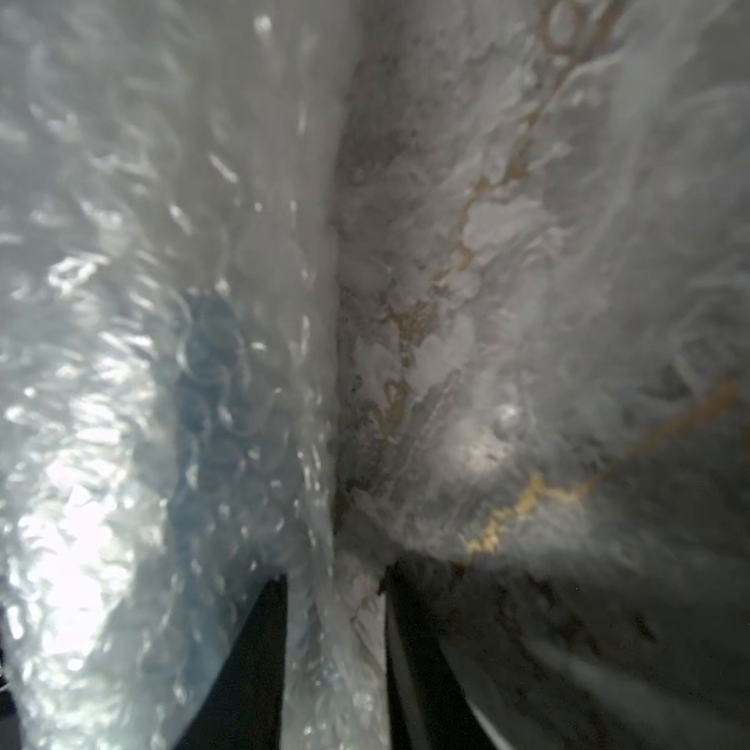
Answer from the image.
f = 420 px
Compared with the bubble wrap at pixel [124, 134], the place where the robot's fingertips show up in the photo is lower.
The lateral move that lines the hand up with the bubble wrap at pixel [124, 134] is 3.2 cm to the left.
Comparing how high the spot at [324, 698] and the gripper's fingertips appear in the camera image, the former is lower.
